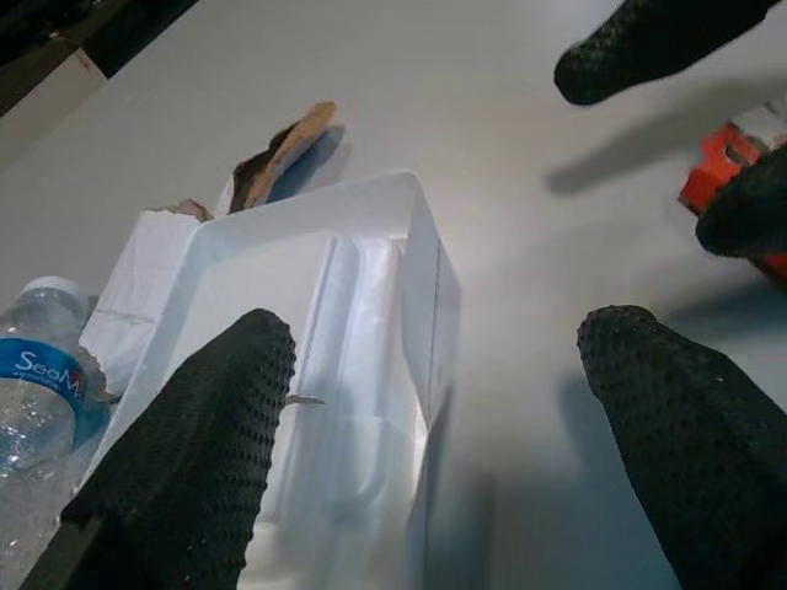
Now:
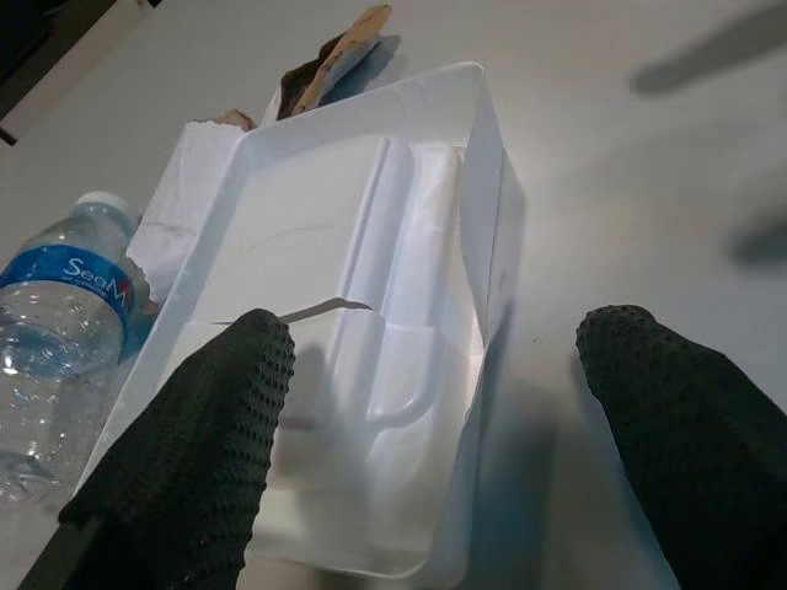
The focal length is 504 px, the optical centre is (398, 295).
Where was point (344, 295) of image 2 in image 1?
[298, 392]
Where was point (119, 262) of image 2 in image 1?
[72, 351]
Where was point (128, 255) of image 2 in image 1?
[81, 343]
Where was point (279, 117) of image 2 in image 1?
[232, 207]
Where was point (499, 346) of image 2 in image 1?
[442, 428]
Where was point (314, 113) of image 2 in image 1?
[265, 209]
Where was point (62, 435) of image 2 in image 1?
[12, 543]
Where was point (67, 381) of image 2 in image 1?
[13, 476]
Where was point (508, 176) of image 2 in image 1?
[444, 265]
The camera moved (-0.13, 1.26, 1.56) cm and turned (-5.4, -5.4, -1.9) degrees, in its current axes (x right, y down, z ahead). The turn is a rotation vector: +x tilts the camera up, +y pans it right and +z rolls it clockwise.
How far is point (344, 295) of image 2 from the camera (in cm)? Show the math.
Match in image 1: (298, 392)
Lens distortion: small
Without the rotation = (298, 392) rotated by (5.4, 5.4, 1.9) degrees = (345, 340)
Parallax in y = 340 - 295 = 45 px
Pixels from centre = 340 - 295 = 45 px
Depth = (focal length × move down - pixels from centre × move ahead) / parallax = (504 × 1.26 - 45 × 1.56) / 45 = (635.04 - 70.2) / 45 = 564.84 / 45 = 12.6 cm
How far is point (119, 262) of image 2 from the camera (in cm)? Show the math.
Match in image 1: (72, 351)
Lens distortion: small
Without the rotation = (72, 351) rotated by (5.4, 5.4, 1.9) degrees = (136, 292)
Parallax in y = 292 - 262 = 30 px
Pixels from centre = 292 - 295 = -3 px
Depth = (focal length × move down - pixels from centre × move ahead) / parallax = (504 × 1.26 - (-3) × 1.56) / 30 = (635.04 - (-4.68)) / 30 = 639.72 / 30 = 21.3 cm
